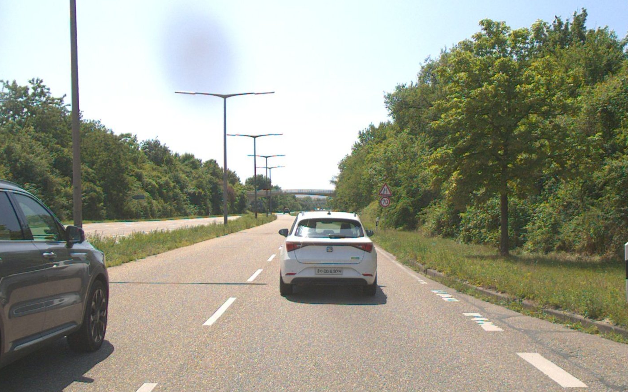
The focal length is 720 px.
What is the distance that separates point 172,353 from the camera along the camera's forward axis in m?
7.74

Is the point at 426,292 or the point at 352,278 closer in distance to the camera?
the point at 352,278

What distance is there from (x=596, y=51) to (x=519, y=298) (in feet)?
106

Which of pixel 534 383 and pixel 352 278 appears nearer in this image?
pixel 534 383

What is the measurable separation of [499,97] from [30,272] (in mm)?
16746

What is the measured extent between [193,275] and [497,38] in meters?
11.8

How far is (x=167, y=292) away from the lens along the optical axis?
1318cm

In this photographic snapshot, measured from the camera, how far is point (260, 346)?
322 inches

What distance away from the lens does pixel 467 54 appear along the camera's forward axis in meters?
21.7

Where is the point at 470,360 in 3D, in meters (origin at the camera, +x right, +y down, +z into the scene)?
(1.62, 1.62, 7.41)

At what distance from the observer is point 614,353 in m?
7.72

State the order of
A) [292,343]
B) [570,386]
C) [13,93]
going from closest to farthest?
[570,386]
[292,343]
[13,93]

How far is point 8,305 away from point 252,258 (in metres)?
17.1

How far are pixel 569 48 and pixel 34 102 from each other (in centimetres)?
5884

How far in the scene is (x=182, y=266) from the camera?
19221 mm

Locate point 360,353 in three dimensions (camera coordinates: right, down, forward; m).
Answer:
(0.50, 1.60, 7.65)

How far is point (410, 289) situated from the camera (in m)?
14.0

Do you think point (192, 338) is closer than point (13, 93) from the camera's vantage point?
Yes

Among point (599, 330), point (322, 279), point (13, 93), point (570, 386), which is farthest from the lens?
point (13, 93)

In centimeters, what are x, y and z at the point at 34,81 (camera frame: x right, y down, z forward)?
(-3095, -1207, 8051)

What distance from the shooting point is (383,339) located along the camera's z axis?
867cm

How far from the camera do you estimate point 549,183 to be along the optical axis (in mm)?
27649

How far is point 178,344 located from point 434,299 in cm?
556
